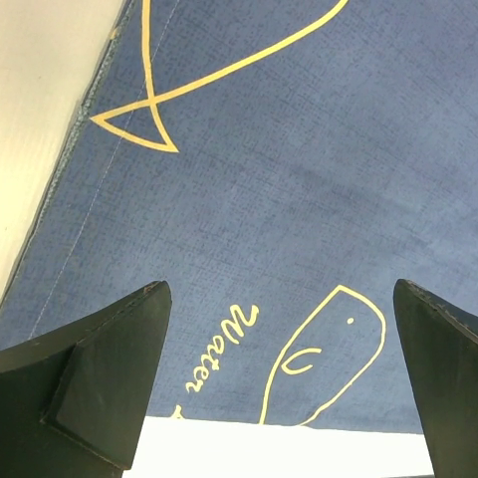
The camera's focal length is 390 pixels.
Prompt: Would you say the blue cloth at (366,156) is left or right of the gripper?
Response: From what I can see, right.

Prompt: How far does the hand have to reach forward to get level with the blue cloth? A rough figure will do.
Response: 16 cm forward.

